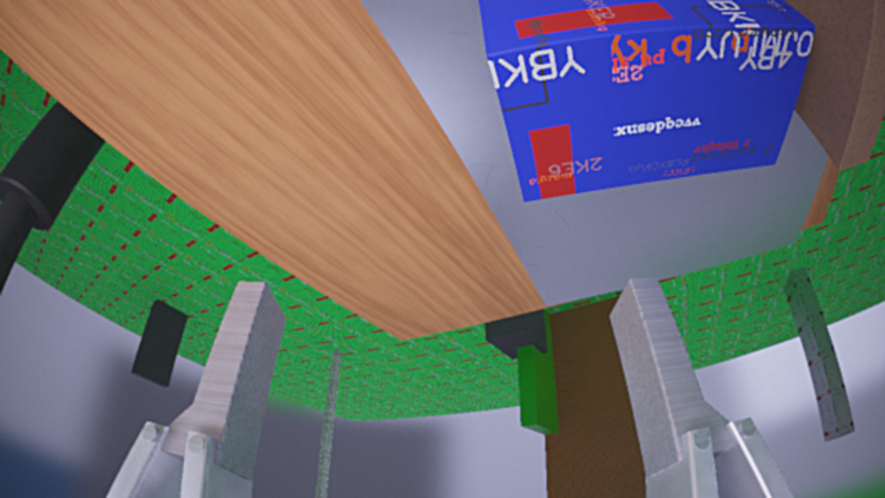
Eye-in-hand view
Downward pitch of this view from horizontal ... 35 deg
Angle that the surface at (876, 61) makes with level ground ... 1 deg
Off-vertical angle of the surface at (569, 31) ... 0 deg
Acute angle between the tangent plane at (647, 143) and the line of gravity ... 90 deg
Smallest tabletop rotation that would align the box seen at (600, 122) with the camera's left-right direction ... 17 deg
